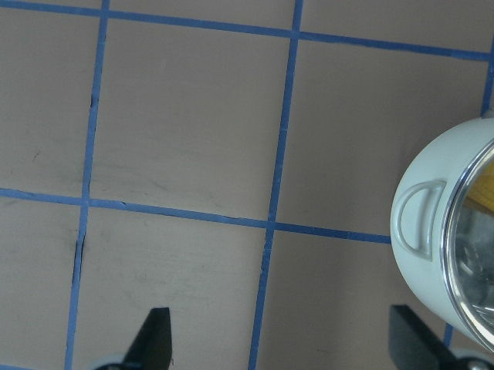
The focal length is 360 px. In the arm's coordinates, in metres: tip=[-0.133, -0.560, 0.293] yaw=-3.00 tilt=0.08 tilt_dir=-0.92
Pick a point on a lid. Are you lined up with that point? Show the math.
Lid: pixel (467, 260)
Going straight down, the gripper lands at: (268, 223)
Offset right in the image ≈ 0.226 m
Offset up in the image ≈ -0.036 m
Image right, in the arm's axes = (cos(yaw), sin(yaw)) = (cos(-3.00), sin(-3.00)) = (-0.990, -0.141)
Image up, in the arm's axes = (-sin(yaw), cos(yaw)) = (0.141, -0.990)
Move = offset right × image right + offset up × image up = 0.226 × (-0.990, -0.141) + (-0.036) × (0.141, -0.990) = (-0.229, 0.004) m
Goal = tip + move = (-0.133, -0.560) + (-0.229, 0.004) = (-0.362, -0.556) m
Length of the move = √((-0.229)² + 0.004²) = 0.229 m
Lined up (within 0.02 m)? 0.229 ≥ 0.02, so no
